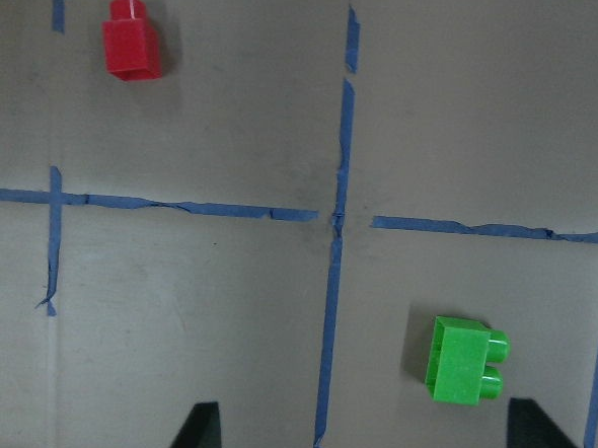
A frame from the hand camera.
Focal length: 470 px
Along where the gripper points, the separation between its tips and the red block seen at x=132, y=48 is 0.209m.
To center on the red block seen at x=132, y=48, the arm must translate left.
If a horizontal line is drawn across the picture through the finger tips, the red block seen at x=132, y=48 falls above it.
